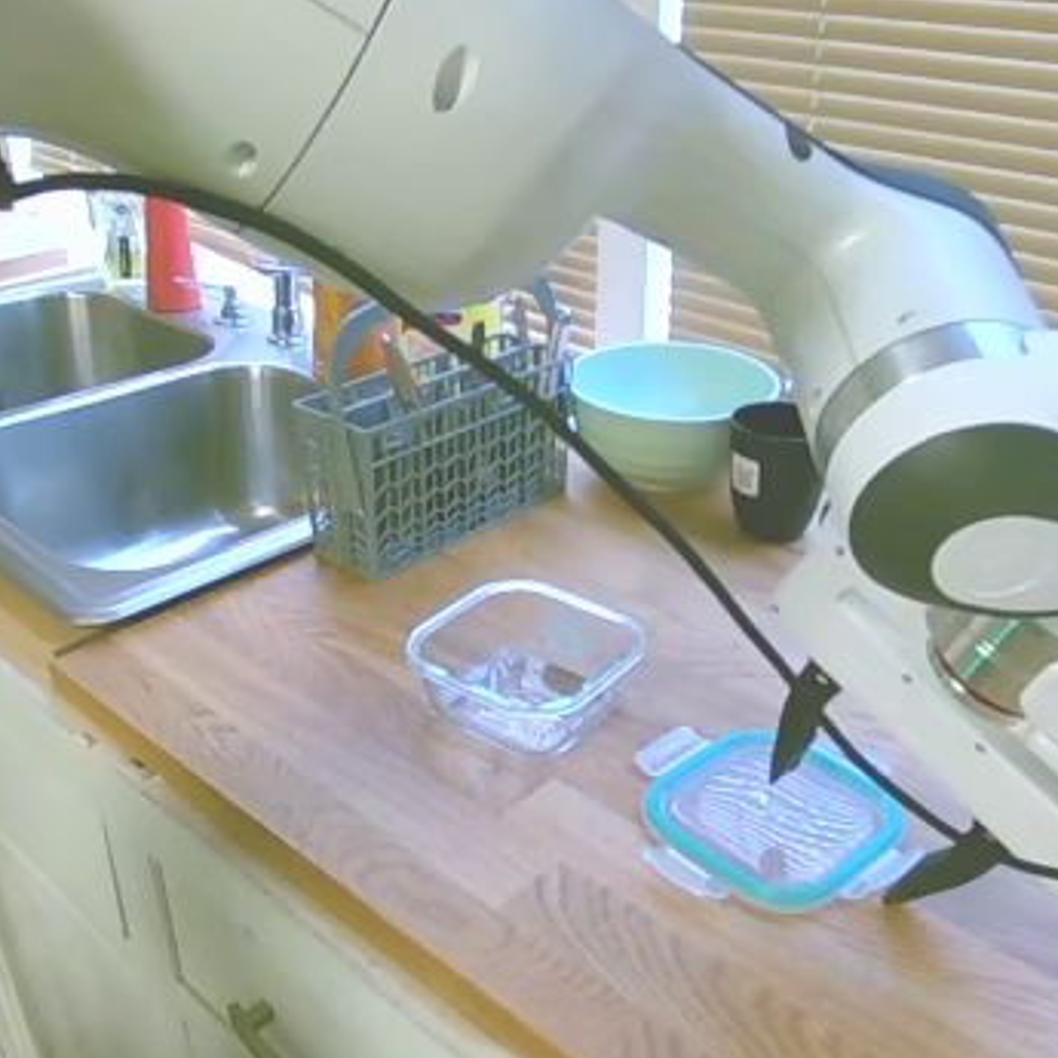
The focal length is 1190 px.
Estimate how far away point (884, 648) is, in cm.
55.3
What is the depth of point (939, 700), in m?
0.540
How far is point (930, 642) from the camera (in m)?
0.528
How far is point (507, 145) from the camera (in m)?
0.270
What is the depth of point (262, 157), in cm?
26.3
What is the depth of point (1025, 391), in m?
0.378
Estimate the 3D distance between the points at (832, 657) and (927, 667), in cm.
5.0
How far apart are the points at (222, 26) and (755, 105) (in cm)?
22.2
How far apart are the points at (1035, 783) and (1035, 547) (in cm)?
17.1
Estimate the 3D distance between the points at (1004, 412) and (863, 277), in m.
0.086
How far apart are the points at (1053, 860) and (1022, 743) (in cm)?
5.5
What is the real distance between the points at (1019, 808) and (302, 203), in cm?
41.5
